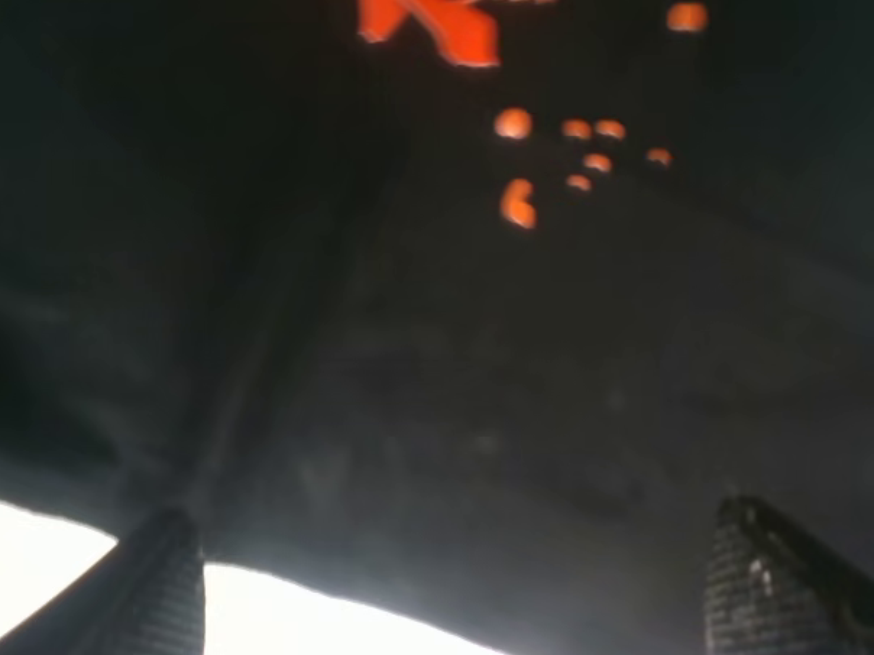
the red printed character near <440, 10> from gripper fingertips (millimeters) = 99
